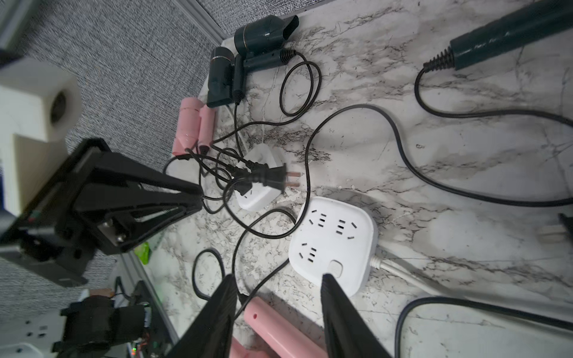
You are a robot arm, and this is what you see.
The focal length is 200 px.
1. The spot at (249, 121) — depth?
46.7 centimetres
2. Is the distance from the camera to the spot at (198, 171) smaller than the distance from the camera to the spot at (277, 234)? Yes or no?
no
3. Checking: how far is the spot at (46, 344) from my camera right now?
31.3 centimetres
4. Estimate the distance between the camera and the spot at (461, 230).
20.1 centimetres
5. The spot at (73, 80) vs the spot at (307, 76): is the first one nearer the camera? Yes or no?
yes
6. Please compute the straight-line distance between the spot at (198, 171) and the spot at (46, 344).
36.7 centimetres
